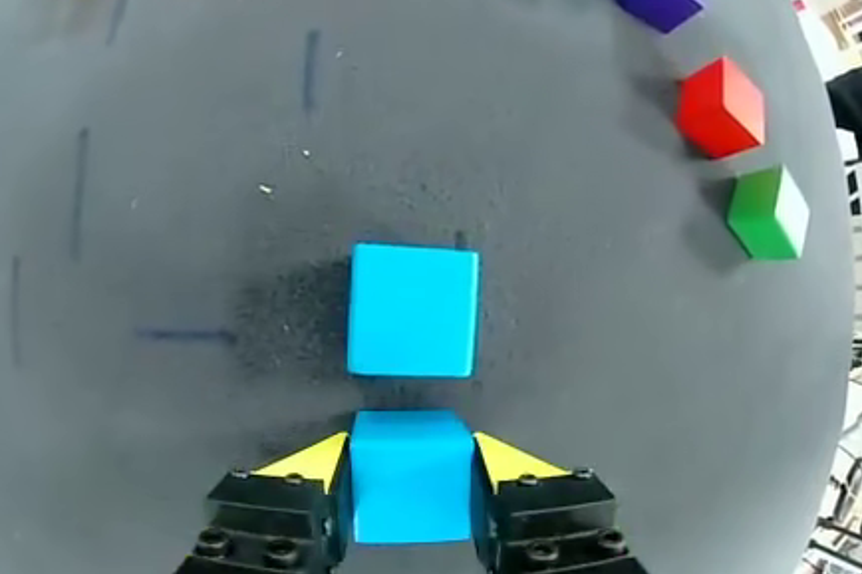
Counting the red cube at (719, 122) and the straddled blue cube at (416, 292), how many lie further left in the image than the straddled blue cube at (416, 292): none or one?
None

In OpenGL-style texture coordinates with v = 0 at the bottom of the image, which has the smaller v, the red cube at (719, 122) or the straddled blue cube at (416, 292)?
The straddled blue cube

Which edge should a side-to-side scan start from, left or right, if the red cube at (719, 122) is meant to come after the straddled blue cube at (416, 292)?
Left

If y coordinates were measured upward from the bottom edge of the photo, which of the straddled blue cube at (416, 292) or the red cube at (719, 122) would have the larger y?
The red cube

